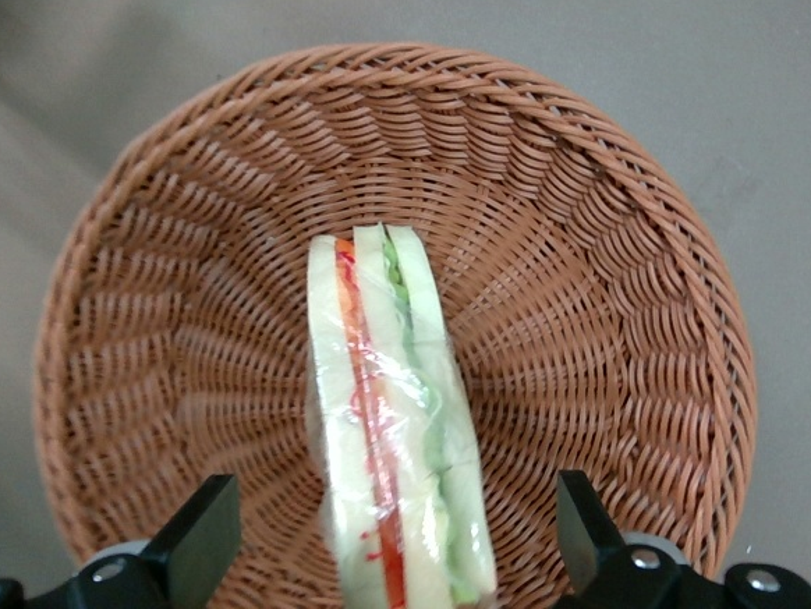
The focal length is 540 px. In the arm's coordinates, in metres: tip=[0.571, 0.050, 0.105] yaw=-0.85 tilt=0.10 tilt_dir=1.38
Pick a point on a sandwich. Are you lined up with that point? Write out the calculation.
Sandwich: pixel (388, 427)
Going straight down, the gripper lands at: (396, 450)
Gap right in the image ≈ -0.004 m
Gap up in the image ≈ 0.005 m
Image right, in the arm's axes = (cos(yaw), sin(yaw)) = (cos(-0.85), sin(-0.85)) = (0.660, -0.751)
Image up, in the arm's axes = (-sin(yaw), cos(yaw)) = (0.751, 0.660)
Move = gap right × image right + gap up × image up = -0.004 × (0.660, -0.751) + 0.005 × (0.751, 0.660) = (0.001, 0.006) m
New position = tip + move = (0.571, 0.050) + (0.001, 0.006) = (0.572, 0.056) m
Distance to move = √(0.001² + 0.006²) = 0.006 m
Lined up (within 0.02 m)? 0.006 < 0.02, so yes
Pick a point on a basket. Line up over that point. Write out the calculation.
Basket: pixel (613, 304)
Going straight down, the gripper lands at: (396, 450)
Gap right in the image ≈ 0.091 m
Gap up in the image ≈ 0.033 m
Image right, in the arm's axes = (cos(yaw), sin(yaw)) = (cos(-0.85), sin(-0.85)) = (0.660, -0.751)
Image up, in the arm's axes = (-sin(yaw), cos(yaw)) = (0.751, 0.660)
Move = gap right × image right + gap up × image up = 0.091 × (0.660, -0.751) + 0.033 × (0.751, 0.660) = (0.085, -0.047) m
New position = tip + move = (0.571, 0.050) + (0.085, -0.047) = (0.656, 0.003) m
Distance to move = √(0.085² + (-0.047)²) = 0.097 m
Already lined up (within 0.02 m)? 0.097 ≥ 0.02, so no
